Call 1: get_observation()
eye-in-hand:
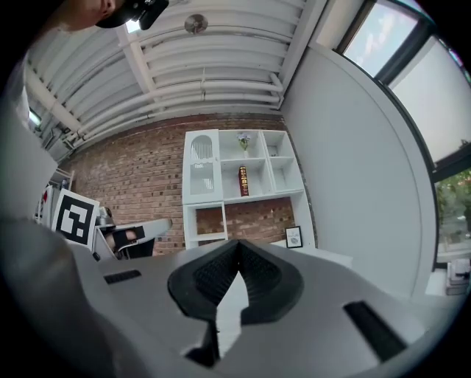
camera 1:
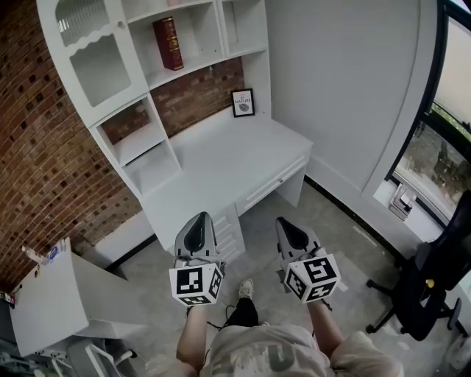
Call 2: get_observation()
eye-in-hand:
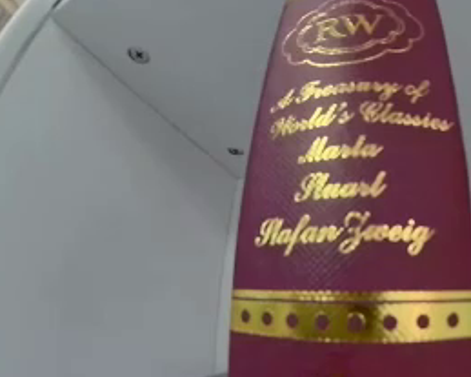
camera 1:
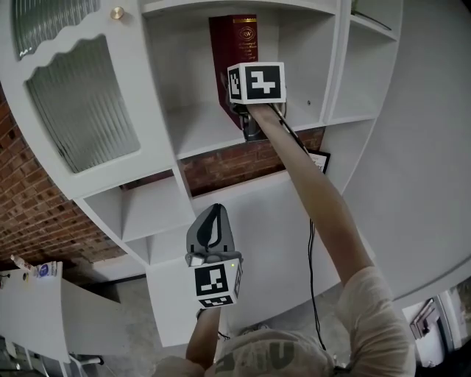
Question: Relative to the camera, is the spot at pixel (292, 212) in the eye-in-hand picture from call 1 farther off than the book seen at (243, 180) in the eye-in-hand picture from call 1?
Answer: yes

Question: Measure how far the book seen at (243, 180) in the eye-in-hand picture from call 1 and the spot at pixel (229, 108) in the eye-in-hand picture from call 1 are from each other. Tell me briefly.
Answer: They're about 116.7 cm apart.

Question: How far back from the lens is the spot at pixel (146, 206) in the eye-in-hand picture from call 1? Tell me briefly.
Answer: It's 99.6 cm away.

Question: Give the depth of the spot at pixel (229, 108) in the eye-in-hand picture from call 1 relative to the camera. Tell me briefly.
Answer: Depth: 138.9 cm.

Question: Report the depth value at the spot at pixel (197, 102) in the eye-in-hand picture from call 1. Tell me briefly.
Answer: Roughly 122.7 cm.

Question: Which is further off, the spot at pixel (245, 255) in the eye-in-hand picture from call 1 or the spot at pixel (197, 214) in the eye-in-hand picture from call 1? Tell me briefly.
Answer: It would be the spot at pixel (197, 214) in the eye-in-hand picture from call 1.

